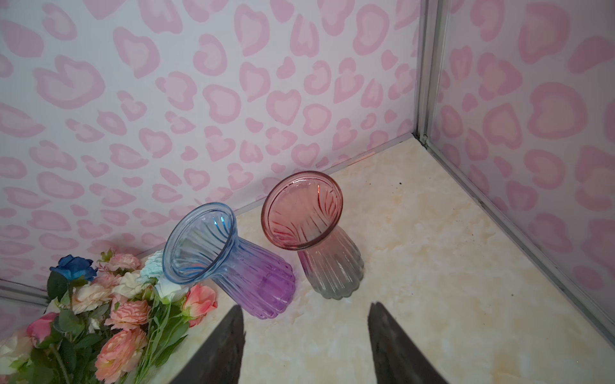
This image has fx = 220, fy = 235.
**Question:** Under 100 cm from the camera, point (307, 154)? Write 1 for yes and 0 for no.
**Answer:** 1

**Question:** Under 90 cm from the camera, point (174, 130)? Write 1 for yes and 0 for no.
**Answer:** 1

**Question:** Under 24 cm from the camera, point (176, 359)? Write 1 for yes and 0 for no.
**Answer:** 0

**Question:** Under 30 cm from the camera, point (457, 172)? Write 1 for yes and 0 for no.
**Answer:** 0

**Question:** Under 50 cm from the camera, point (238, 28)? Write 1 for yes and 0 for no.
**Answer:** 1

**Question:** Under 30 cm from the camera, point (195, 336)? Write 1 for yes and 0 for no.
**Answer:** 0

